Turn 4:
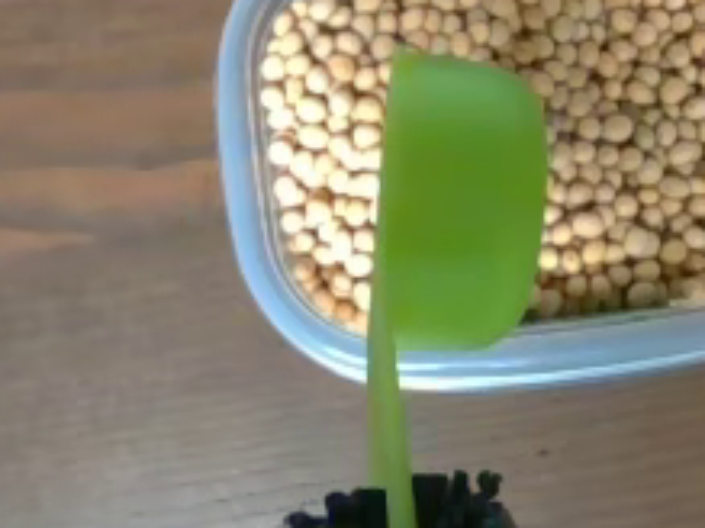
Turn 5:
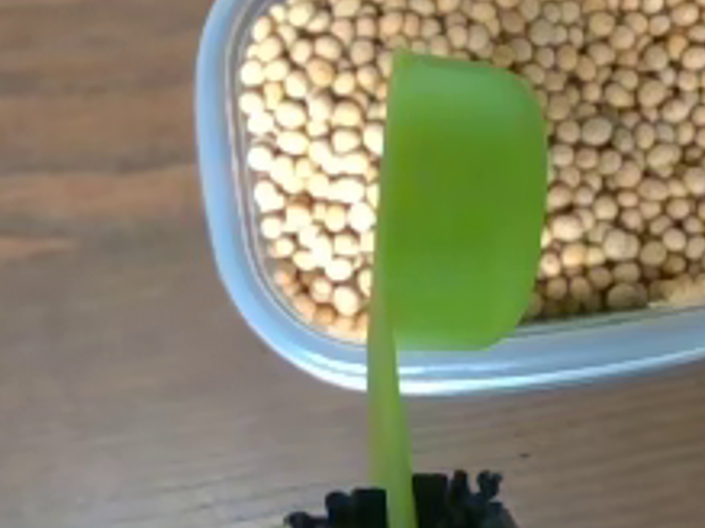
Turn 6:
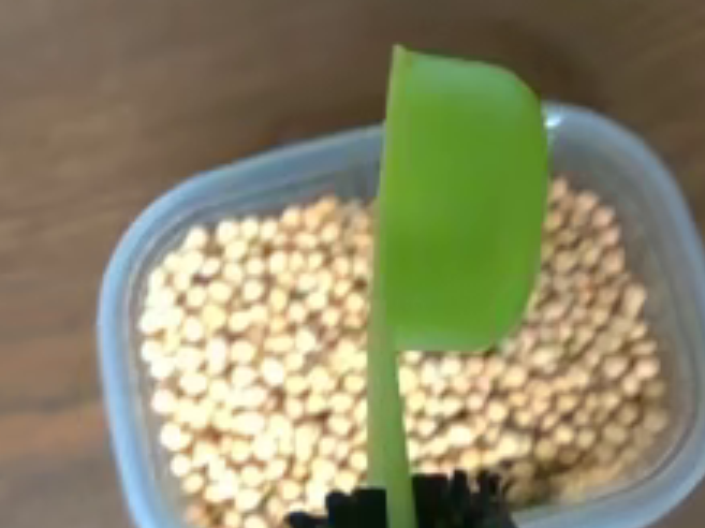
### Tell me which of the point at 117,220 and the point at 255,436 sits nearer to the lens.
the point at 255,436

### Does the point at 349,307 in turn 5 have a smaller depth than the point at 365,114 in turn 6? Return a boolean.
true

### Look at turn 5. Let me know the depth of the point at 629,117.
27.8cm

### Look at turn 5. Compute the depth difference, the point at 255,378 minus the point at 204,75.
6.6cm

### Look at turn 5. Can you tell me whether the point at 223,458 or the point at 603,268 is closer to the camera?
the point at 603,268

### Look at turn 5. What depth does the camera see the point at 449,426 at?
31.5cm

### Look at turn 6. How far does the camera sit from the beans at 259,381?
28.3cm

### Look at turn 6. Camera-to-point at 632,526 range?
26.1cm

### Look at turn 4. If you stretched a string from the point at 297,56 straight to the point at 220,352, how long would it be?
10.2cm

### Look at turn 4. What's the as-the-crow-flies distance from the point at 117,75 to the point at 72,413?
10.6cm

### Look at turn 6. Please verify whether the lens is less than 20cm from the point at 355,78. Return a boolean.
false

